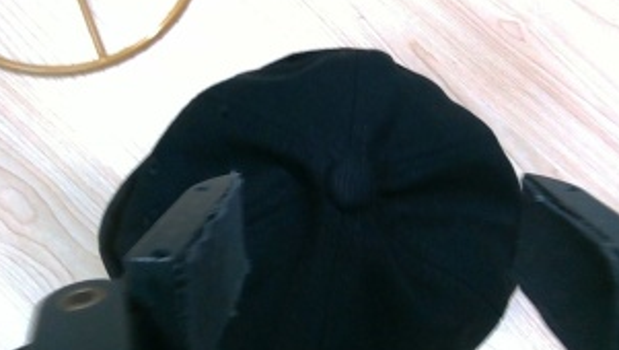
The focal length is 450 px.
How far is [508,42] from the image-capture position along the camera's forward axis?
27.5cm

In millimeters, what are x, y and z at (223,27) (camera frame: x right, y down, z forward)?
(-51, -88, 271)

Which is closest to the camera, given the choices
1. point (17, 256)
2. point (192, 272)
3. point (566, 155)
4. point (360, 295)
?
point (192, 272)

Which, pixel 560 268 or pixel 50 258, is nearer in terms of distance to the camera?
pixel 560 268

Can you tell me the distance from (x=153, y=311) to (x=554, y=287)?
0.071 m

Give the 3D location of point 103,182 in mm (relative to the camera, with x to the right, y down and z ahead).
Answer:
(-111, 4, 250)

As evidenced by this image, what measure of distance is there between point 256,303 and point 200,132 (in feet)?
0.211

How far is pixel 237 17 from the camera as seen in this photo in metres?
0.273

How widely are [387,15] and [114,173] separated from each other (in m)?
0.186

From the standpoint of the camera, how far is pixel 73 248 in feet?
0.794

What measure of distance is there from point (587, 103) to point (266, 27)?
8.09 inches

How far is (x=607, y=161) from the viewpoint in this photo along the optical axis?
0.855ft

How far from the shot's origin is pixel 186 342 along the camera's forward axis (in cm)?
7.0

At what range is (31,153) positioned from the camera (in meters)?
0.252

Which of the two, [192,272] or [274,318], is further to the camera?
[274,318]

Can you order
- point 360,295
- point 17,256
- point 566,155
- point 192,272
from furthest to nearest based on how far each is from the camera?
point 566,155 → point 17,256 → point 360,295 → point 192,272

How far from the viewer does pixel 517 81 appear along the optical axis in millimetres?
270

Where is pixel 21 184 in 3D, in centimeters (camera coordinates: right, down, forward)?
(-15.3, 0.5, 24.9)

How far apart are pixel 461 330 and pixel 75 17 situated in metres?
0.267

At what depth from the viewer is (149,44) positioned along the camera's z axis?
26.6cm

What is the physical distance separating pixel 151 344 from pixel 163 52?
0.227 m

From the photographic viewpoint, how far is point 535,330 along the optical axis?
0.236 m

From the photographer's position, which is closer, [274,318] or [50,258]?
[274,318]
